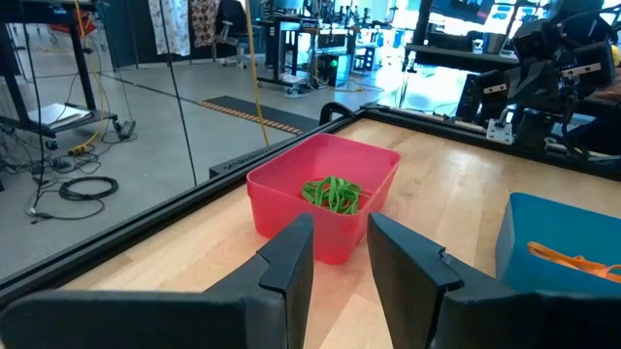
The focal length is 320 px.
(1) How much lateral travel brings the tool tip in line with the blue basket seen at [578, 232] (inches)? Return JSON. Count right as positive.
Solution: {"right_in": 11.0}
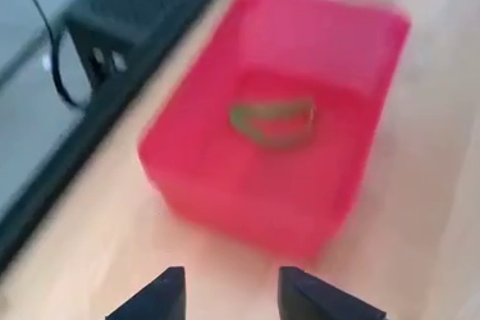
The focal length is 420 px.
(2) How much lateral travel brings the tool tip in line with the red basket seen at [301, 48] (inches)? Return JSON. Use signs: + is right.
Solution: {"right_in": 2.9}
